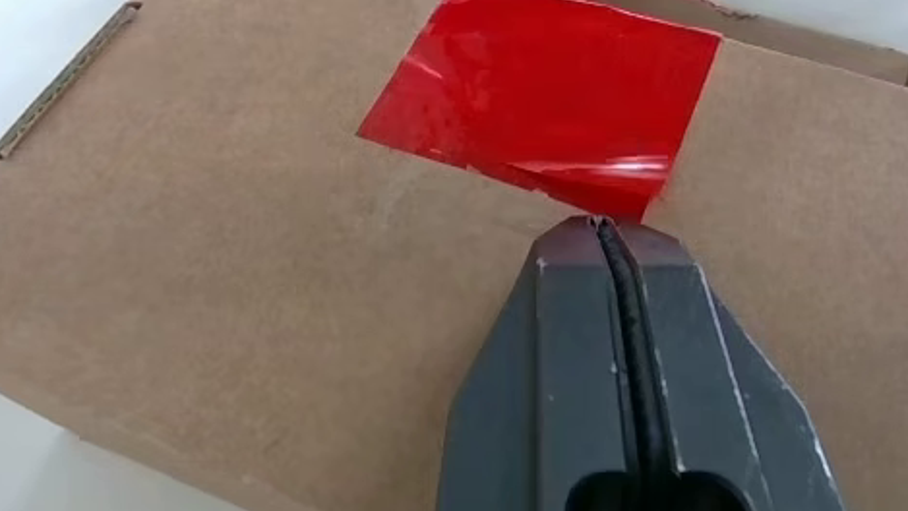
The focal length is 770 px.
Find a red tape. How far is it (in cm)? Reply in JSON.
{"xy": [533, 88], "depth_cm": 12.1}
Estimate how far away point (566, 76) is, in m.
0.122
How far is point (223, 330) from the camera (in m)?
0.095
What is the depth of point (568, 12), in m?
0.130
